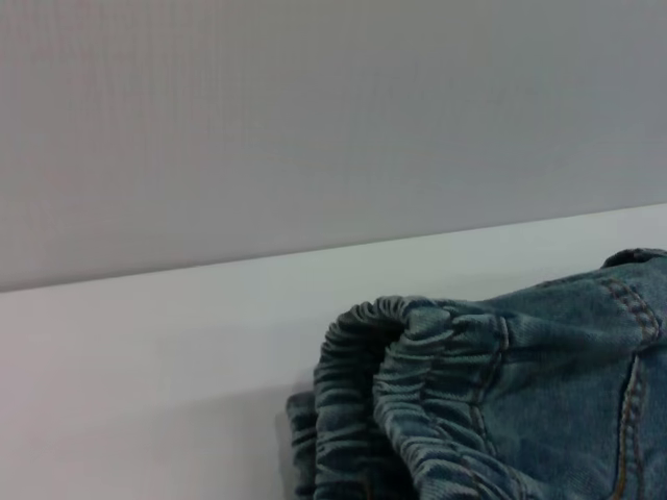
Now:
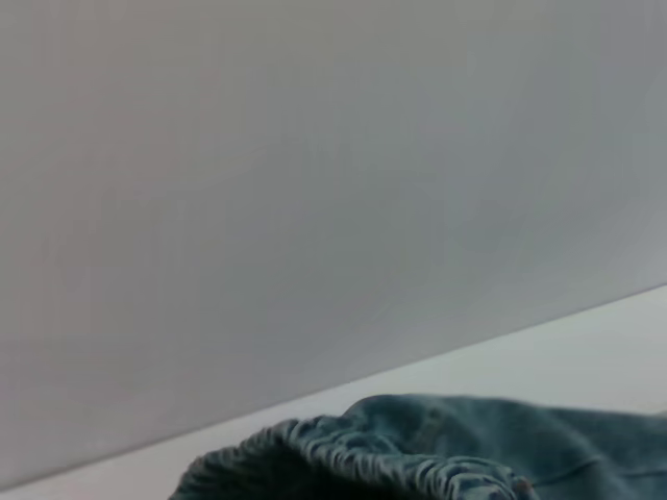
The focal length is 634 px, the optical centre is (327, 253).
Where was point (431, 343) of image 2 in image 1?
[610, 195]
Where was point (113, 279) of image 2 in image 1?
[291, 56]
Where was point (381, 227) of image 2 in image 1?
[583, 37]
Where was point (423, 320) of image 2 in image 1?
[606, 165]
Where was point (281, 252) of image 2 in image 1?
[467, 52]
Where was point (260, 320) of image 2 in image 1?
[431, 133]
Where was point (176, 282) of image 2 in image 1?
[353, 72]
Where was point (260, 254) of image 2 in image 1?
[444, 50]
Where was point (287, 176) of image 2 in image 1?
out of view
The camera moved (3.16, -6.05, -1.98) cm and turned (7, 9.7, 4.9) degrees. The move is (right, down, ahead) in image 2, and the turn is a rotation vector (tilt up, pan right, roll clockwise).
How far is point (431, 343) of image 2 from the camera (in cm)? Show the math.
In image 1: (610, 195)
Lens distortion: small
With the camera's turn undone = (610, 195) rotated by (-7, -9.7, -4.9) degrees = (486, 256)
Parallax in y = 256 - 343 = -87 px
Pixels from centre = 256 - 253 = 3 px
Depth = (focal length × move down - pixels from centre × move ahead) / parallax = (634 × (-6.05) - 3 × (-1.98)) / (-87) = (-3835.7 - (-5.94)) / (-87) = -3829.76 / (-87) = 44.0 cm
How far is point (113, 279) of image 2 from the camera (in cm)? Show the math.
In image 1: (291, 56)
Lens distortion: small
With the camera's turn undone = (291, 56) rotated by (-7, -9.7, -4.9) degrees = (170, 143)
Parallax in y = 143 - 279 = -136 px
Pixels from centre = 143 - 253 = -110 px
Depth = (focal length × move down - pixels from centre × move ahead) / parallax = (634 × (-6.05) - (-110) × (-1.98)) / (-136) = (-3835.7 - 217.8) / (-136) = -4053.5 / (-136) = 29.8 cm
